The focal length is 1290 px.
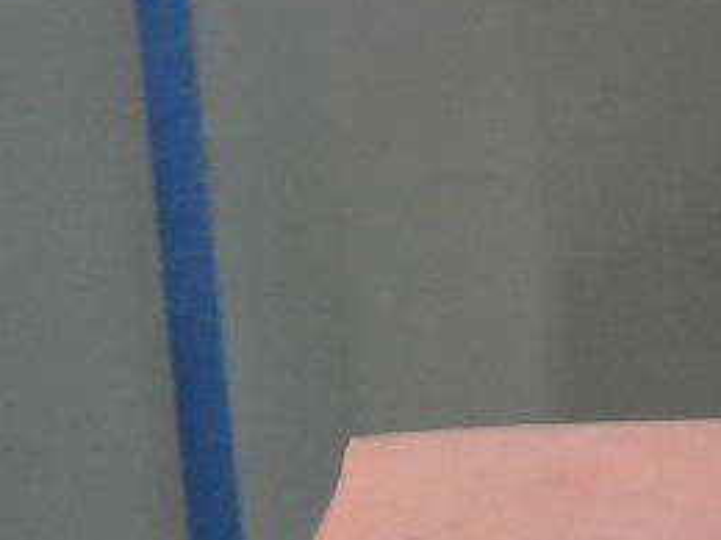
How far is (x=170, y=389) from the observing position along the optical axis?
0.245 m

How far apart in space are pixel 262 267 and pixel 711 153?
0.085 meters

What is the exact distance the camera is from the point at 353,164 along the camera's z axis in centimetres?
23.8

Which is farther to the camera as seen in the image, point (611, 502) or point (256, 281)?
point (256, 281)

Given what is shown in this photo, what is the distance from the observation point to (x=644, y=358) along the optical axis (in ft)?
0.764

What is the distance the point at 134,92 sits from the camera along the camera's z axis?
24.3 cm

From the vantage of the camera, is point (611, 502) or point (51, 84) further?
point (51, 84)

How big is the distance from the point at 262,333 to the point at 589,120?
0.072m

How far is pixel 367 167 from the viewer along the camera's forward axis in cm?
23.8

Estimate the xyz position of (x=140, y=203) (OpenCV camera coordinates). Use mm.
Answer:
(-40, -12, 244)

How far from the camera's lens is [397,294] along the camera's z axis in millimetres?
238

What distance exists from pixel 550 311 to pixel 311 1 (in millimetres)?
72

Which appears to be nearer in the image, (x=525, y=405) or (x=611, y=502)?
(x=611, y=502)

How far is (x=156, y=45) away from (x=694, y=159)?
0.101 m

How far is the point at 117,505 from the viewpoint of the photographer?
0.248 m

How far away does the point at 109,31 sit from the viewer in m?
0.242

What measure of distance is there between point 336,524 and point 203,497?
12.5cm

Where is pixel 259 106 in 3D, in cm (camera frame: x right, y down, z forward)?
(-1.8, -3.0, 24.0)

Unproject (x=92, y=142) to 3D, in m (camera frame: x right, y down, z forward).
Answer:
(-0.049, -0.024, 0.244)

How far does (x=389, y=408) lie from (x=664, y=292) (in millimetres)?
55

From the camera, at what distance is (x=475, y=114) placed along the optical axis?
23.4 cm
